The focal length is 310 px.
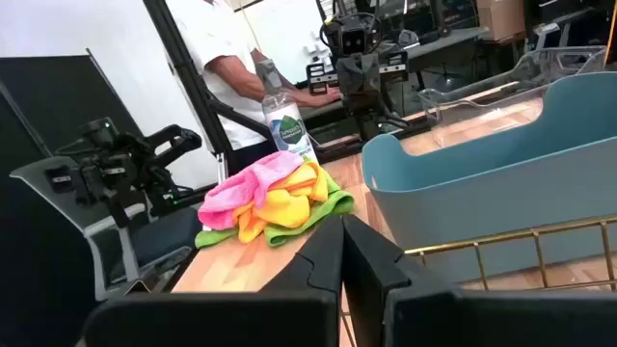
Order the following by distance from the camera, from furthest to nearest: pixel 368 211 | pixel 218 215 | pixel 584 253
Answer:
pixel 218 215 → pixel 368 211 → pixel 584 253

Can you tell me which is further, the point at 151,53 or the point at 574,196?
the point at 151,53

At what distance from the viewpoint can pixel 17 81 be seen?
1987 mm

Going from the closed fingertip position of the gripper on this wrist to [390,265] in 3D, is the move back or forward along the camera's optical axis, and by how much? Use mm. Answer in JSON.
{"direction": "back", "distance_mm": 40}

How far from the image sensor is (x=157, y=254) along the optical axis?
1562 mm

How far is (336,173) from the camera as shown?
0.700 meters

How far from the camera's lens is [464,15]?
8.132 feet

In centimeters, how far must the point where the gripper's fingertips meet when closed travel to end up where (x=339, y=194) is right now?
40.8

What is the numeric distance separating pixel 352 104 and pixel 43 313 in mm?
1779

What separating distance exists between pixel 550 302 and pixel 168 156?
0.922 metres

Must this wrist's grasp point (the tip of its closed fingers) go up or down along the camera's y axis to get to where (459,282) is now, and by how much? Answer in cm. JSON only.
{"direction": "down", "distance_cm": 8.6}

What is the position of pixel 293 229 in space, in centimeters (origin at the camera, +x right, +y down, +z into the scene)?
(-3.4, 8.8, 50.1)

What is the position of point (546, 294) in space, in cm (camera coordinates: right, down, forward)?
(2.6, 1.4, 3.5)

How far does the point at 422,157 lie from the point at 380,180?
0.264 ft

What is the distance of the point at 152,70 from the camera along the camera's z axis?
295.8 centimetres

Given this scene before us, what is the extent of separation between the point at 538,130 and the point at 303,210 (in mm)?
342

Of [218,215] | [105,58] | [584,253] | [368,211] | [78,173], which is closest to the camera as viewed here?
[584,253]

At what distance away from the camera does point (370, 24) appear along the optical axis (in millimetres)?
560

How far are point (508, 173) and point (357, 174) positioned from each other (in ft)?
1.360

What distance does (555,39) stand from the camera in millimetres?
2080

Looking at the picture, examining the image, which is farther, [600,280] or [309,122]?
[309,122]

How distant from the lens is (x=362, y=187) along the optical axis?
0.585 m

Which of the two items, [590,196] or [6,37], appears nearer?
[590,196]

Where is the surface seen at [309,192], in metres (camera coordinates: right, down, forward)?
(-0.008, 0.030, 0.534)

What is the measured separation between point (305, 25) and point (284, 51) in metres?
0.347

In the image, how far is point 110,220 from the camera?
137.8 cm

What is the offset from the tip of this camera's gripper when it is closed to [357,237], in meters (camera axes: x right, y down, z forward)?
(0.001, -0.001, -0.024)
